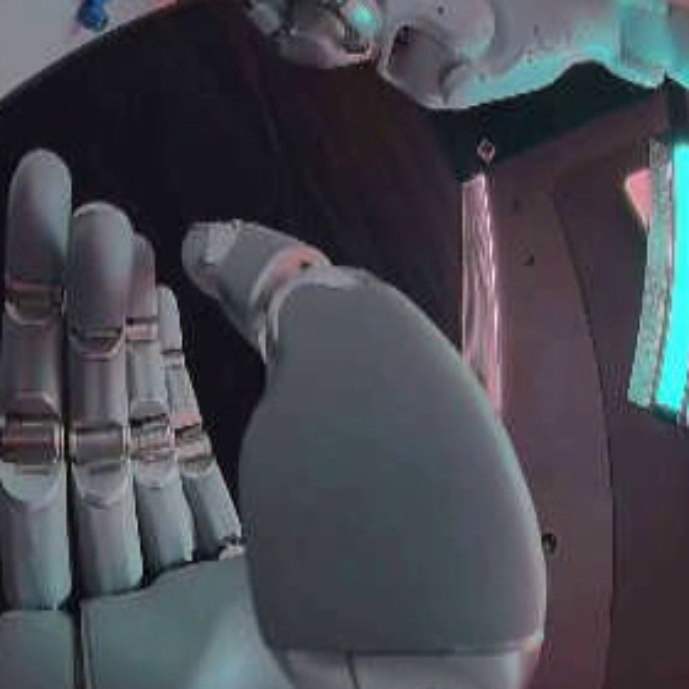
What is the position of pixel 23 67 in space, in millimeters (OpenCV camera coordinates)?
(-218, -174, 130)

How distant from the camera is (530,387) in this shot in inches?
69.50

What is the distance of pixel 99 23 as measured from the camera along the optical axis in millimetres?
161

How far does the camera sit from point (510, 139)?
2.534m

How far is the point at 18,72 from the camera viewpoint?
12.8 centimetres

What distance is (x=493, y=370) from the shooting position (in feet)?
6.426

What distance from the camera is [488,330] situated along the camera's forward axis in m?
2.108

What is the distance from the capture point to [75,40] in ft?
0.555

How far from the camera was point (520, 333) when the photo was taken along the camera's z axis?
76.52 inches

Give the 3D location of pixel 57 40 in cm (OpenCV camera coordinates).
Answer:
(-20.5, -20.1, 14.9)

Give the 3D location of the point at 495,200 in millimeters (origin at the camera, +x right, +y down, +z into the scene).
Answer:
(1264, -915, 2546)

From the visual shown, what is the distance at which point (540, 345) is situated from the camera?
71.96 inches
